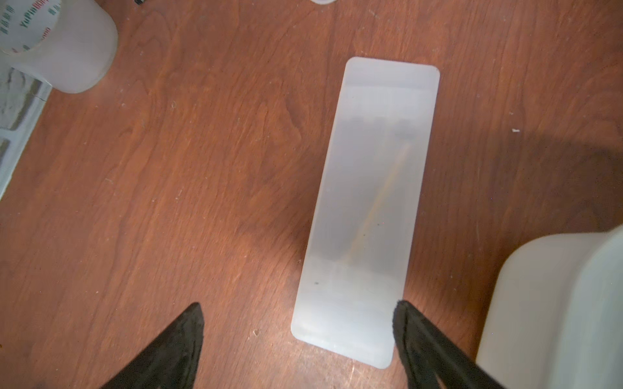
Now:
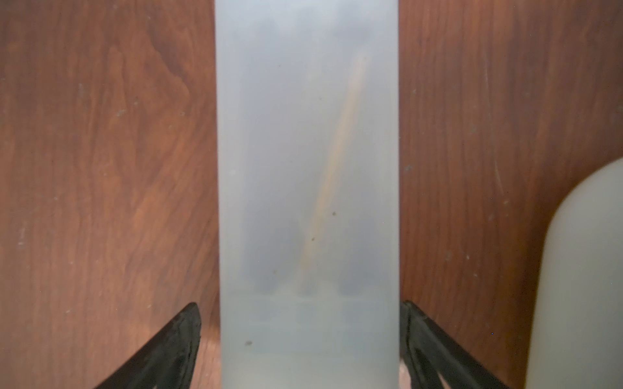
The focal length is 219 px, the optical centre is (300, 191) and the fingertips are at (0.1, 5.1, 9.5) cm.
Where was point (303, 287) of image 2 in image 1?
[353, 260]
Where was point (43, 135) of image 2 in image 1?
[209, 140]
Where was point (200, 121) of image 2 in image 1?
[303, 155]
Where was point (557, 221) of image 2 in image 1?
[507, 264]
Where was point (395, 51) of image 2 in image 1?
[426, 145]
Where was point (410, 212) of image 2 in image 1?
[420, 239]
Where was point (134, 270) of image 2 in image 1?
[241, 232]
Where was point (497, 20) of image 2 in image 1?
[489, 143]
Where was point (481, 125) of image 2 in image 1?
[471, 199]
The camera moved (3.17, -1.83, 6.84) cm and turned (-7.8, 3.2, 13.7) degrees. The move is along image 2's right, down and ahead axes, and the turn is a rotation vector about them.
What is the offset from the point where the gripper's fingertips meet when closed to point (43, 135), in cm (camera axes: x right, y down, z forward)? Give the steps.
Match in image 1: (209, 140)
Lens distortion: small
Without the rotation = (209, 140) rotated by (7.8, -3.2, -13.7) degrees = (177, 132)
Shift in x = 177 - 43 = 134 px
Pixels from centre = 177 - 300 = -123 px
Depth = (focal length × move right - pixels from centre × move ahead) / shift = (219 × 3.17 - (-123) × 6.84) / 134 = (694.23 - (-841.32)) / 134 = 1535.55 / 134 = 11.5 cm
Right of the camera ≈ -13.6 cm
Down from the camera ≈ -2.7 cm
From the fingertips = (right, down, depth) - fingertips = (-13.6, -2.7, 11.5) - (0.1, 5.1, 9.5) = (-13.7, -7.8, 2.0) cm
Would closing now pinch that exact spot? no
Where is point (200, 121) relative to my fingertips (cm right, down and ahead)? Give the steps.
Match in image 1: (303, 155)
Lens distortion: small
Without the rotation = (303, 155) rotated by (7.8, -3.2, -13.7) degrees = (278, 125)
Shift in x = 278 - 200 = 78 px
Pixels from centre = 278 - 300 = -22 px
Depth = (focal length × move right - pixels from centre × move ahead) / shift = (219 × 3.17 - (-22) × 6.84) / 78 = (694.23 - (-150.48)) / 78 = 844.71 / 78 = 10.8 cm
Right of the camera ≈ -4.9 cm
Down from the camera ≈ -3.2 cm
From the fingertips = (right, down, depth) - fingertips = (-4.9, -3.2, 10.8) - (0.1, 5.1, 9.5) = (-5.0, -8.3, 1.3) cm
Would closing now pinch that exact spot? no
